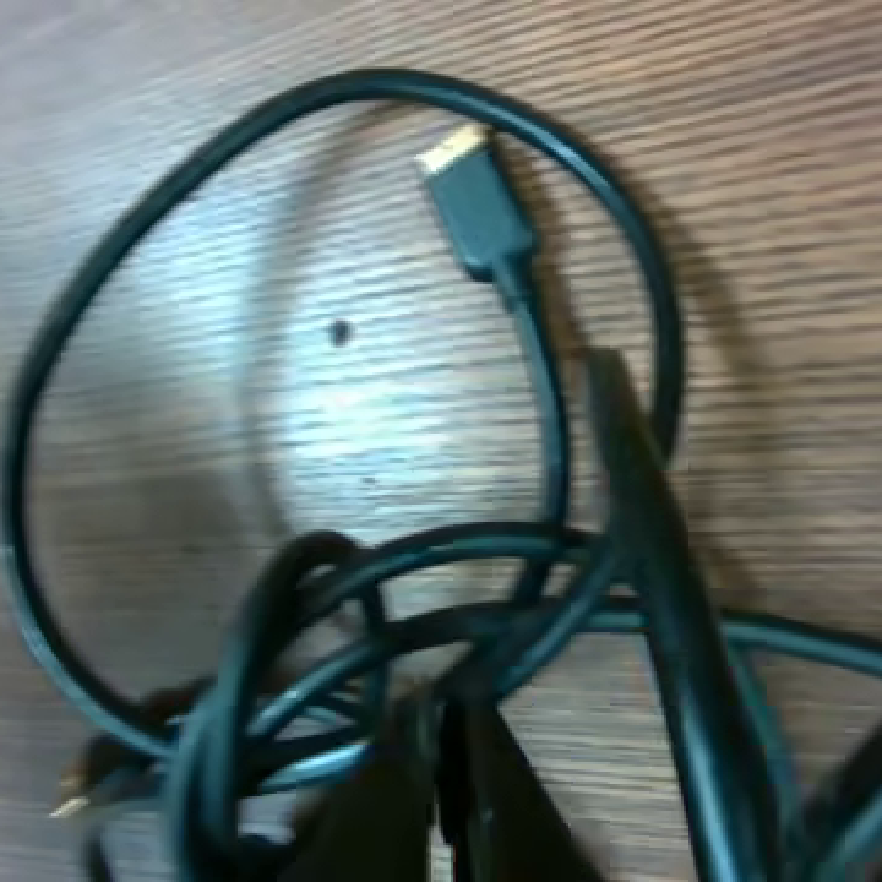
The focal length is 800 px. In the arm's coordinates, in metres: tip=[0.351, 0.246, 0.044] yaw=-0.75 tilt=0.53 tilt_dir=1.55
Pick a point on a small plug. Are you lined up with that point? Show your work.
Small plug: pixel (474, 202)
Spot straight below the gripper: (527, 646)
Offset right in the picture ~ -0.014 m
Offset up in the picture ~ 0.075 m
Picture right, in the arm's axes = (cos(yaw), sin(yaw)) = (cos(-0.75), sin(-0.75)) = (0.732, -0.682)
Picture up, in the arm's axes = (-sin(yaw), cos(yaw)) = (0.682, 0.732)
Move = offset right * picture right + offset up * picture up = -0.014 * (0.732, -0.682) + 0.075 * (0.682, 0.732) = (0.041, 0.064) m
Target = tip + move = (0.351, 0.246) + (0.041, 0.064) = (0.392, 0.310) m
Length of the move = sqrt(0.041**2 + 0.064**2) = 0.076 m
Lined up (within 0.02 m)? 0.076 >= 0.02, so no
